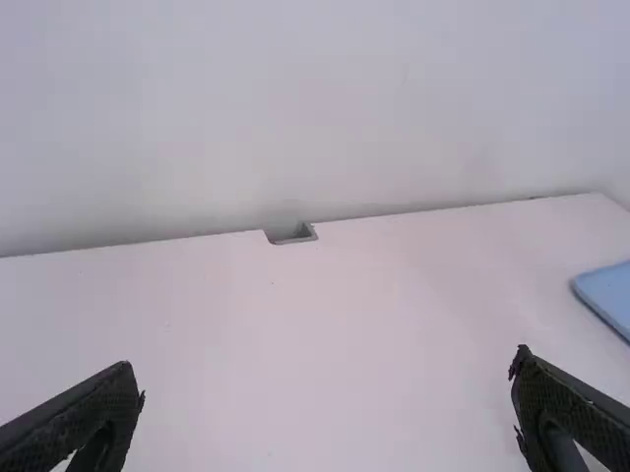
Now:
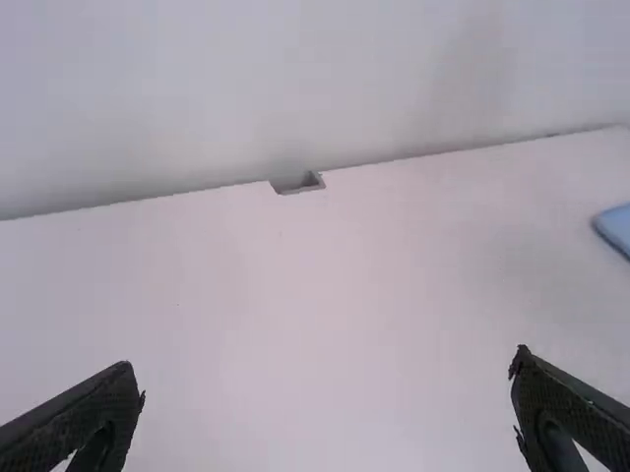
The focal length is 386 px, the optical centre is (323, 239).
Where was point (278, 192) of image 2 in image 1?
[271, 241]
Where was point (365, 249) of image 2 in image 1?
[352, 302]
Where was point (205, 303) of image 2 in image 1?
[193, 350]
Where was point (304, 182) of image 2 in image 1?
[297, 233]
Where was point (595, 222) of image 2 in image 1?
[572, 284]
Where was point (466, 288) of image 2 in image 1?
[448, 345]
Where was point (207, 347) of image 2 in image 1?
[192, 395]
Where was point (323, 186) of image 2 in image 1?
[315, 237]
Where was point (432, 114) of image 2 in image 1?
[421, 174]
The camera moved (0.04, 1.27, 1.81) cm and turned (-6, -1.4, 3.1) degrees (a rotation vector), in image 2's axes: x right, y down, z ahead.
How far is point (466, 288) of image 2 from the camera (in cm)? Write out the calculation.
Match in image 1: (448, 345)
Lens distortion: small
With the camera's turn undone = (448, 345) rotated by (6, 1.4, -3.1) degrees = (460, 296)
Parallax in y = 296 − 288 = 8 px, too small to triangulate
Estimated depth ≈ 40.4 cm
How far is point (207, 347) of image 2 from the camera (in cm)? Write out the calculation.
Match in image 1: (192, 395)
Lens distortion: small
With the camera's turn undone = (192, 395) rotated by (6, 1.4, -3.1) degrees = (214, 355)
Parallax in y = 355 − 347 = 8 px, too small to triangulate
Estimated depth ≈ 30.3 cm
